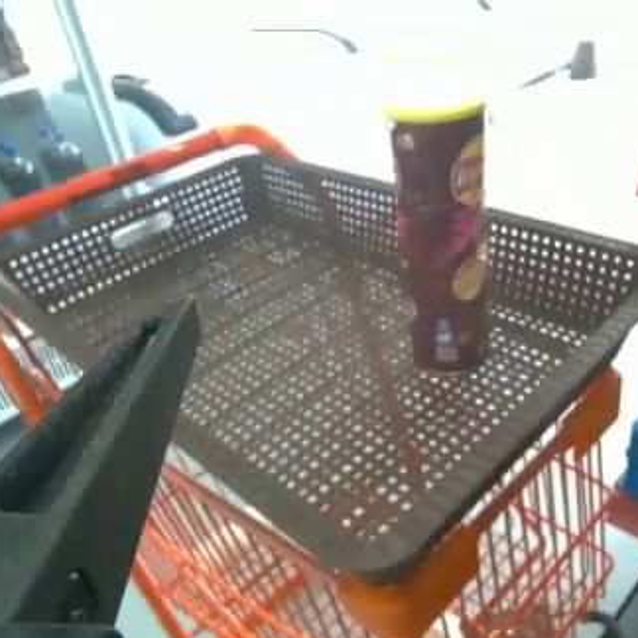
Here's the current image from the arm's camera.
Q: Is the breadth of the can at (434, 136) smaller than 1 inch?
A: No.
